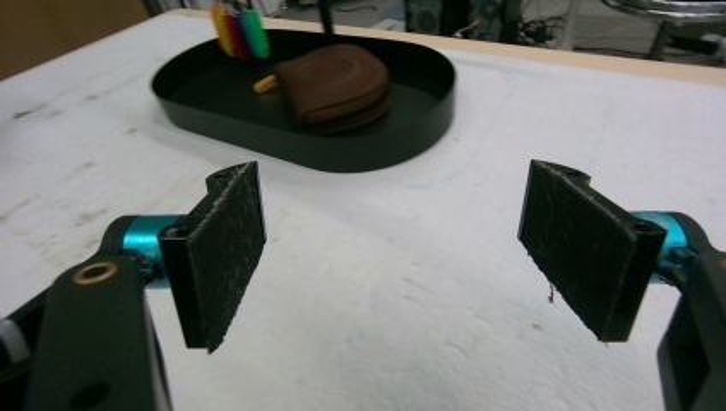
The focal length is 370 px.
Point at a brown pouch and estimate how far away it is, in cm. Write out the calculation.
Pixel: (334, 81)
Edges: (290, 103), (386, 71)
Size in pixels = sqrt((386 - 290)^2 + (103 - 71)^2) = 101 px
Real size: about 8.0 cm
Depth = focal length * real size / size in pixels = 370 * 8.0 / 101 = 29.3 cm
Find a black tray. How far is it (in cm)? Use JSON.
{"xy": [209, 101], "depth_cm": 36.7}
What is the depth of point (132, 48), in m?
0.52
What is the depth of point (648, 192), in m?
0.21
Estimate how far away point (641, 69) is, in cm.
31.3
